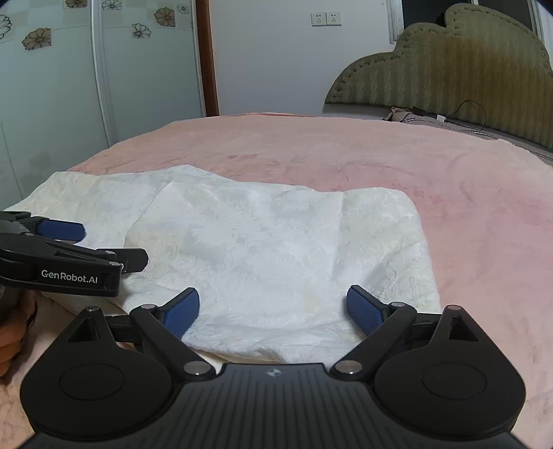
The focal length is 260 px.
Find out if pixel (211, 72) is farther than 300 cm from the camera No.
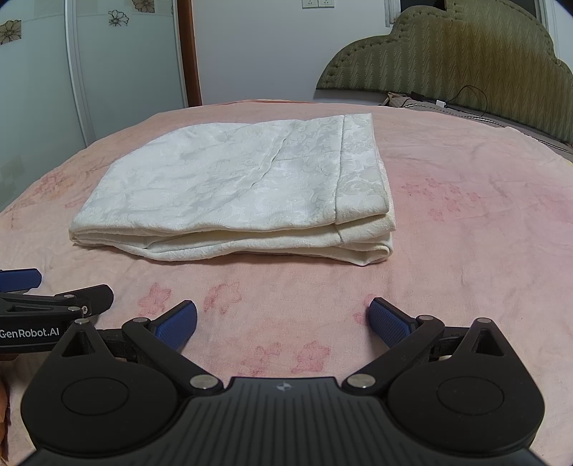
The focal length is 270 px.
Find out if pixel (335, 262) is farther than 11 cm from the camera Yes.
